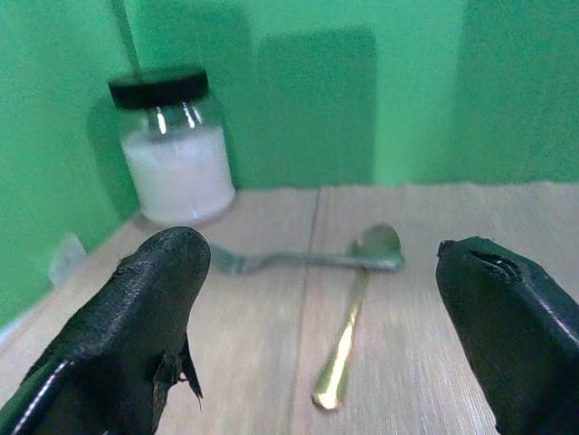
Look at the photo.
I'd like the distance from the camera to the surface at (441, 28). Answer in cm.
36.0

I'd like the distance from the camera to the surface at (209, 113). Answer in cm.
38.8

I'd like the distance from the camera to the surface at (130, 20). Answer in cm.
39.8

I'd like the distance from the camera to the surface at (562, 110). Answer in cm.
38.3

I'd like the distance from the camera to the surface at (356, 158). Answer in cm.
43.9

I'd like the distance from the camera to the surface at (333, 154). Answer in cm.
44.1

Need depth of the surface at (565, 155) from the camera. Answer in cm.
40.6

